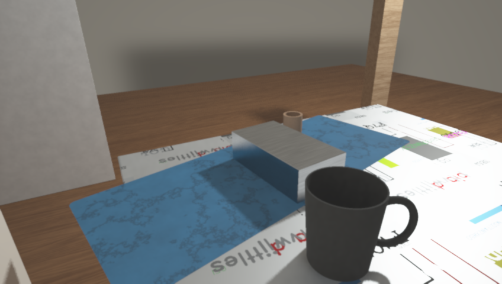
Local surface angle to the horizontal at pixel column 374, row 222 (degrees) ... 86 deg
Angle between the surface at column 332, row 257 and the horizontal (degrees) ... 86 deg
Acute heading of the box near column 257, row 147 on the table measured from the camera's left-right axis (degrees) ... 56 deg
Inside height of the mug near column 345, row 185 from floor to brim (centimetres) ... 10.2 centimetres
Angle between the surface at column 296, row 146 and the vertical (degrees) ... 90 deg
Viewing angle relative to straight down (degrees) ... 67 deg
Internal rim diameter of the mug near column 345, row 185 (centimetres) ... 8.7 centimetres
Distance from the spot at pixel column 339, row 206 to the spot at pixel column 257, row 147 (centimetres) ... 26.1 centimetres
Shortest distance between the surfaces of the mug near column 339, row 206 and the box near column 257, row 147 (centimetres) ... 7.6 centimetres
